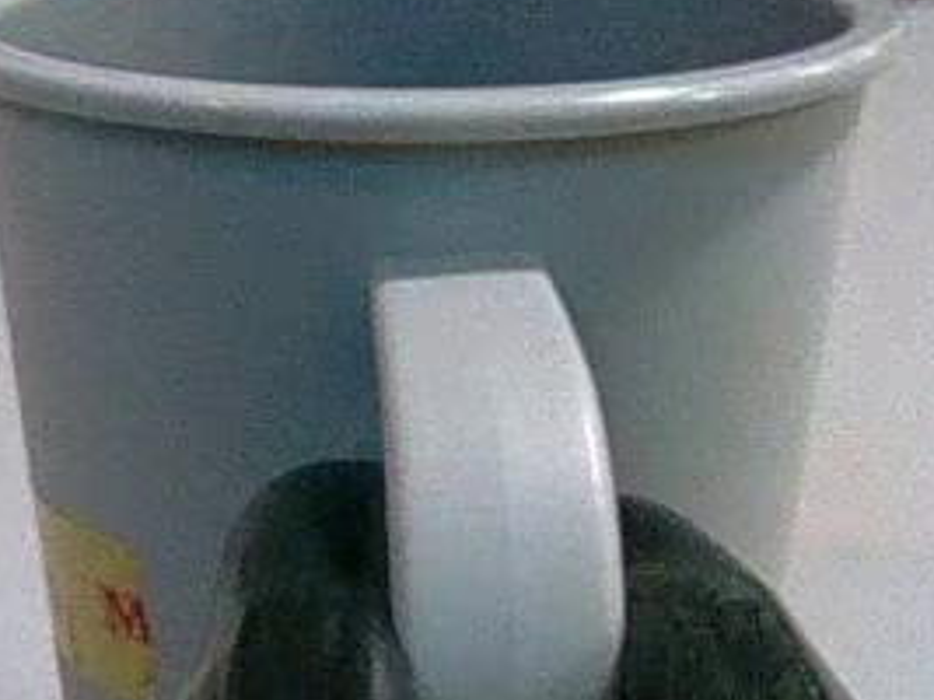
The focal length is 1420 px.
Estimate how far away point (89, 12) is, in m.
0.15
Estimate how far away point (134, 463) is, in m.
0.12
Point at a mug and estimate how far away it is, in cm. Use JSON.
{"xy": [477, 215], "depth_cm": 9.6}
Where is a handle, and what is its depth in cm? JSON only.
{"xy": [501, 474], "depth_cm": 7.4}
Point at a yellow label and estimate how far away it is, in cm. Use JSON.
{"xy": [96, 579], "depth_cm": 13.6}
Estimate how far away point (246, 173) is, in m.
0.10
